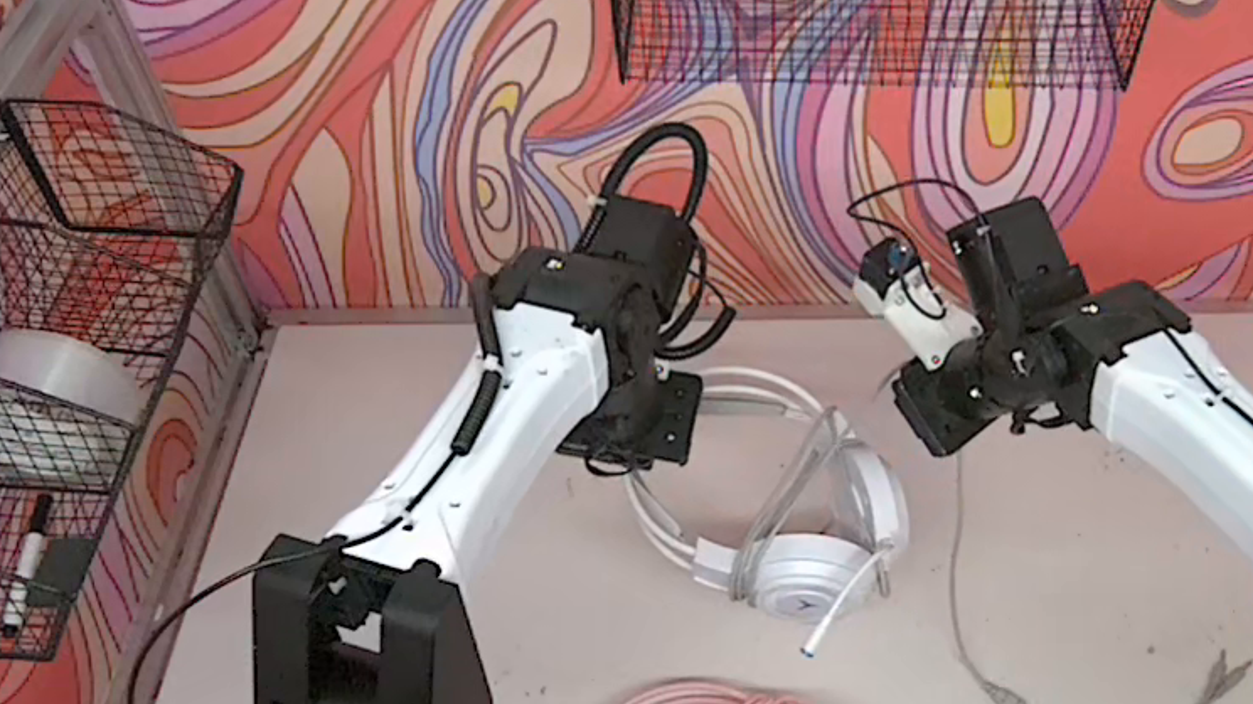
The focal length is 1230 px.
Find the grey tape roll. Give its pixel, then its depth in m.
(24, 405), 0.714 m
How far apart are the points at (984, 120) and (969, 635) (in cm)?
47.6
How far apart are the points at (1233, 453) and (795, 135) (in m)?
0.637
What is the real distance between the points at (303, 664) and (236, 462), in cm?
65.1
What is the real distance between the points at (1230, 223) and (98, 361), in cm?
99.0
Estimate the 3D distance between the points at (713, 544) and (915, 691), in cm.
22.1
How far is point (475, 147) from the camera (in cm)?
113.9
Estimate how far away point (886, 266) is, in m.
0.859
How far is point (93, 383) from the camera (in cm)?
74.6
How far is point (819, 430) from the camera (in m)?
0.921
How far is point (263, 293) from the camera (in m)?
1.248
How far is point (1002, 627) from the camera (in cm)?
100.5
